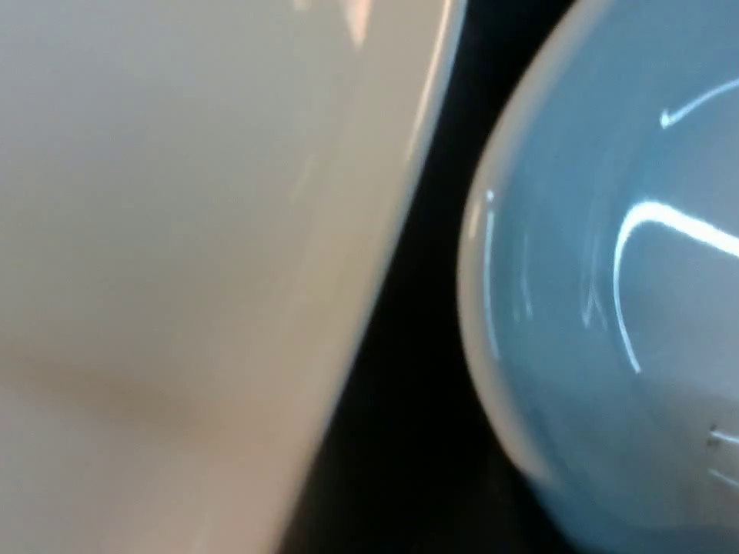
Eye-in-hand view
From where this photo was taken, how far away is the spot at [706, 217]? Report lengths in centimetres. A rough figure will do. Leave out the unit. 12
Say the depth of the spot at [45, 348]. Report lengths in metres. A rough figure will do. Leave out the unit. 0.11
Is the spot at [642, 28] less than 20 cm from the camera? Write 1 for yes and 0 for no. 1
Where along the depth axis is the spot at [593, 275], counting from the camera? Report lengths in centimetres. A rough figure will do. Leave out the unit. 12
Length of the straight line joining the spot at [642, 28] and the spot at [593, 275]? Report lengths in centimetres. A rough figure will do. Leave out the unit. 4
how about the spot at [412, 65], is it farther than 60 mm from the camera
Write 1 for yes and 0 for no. 1
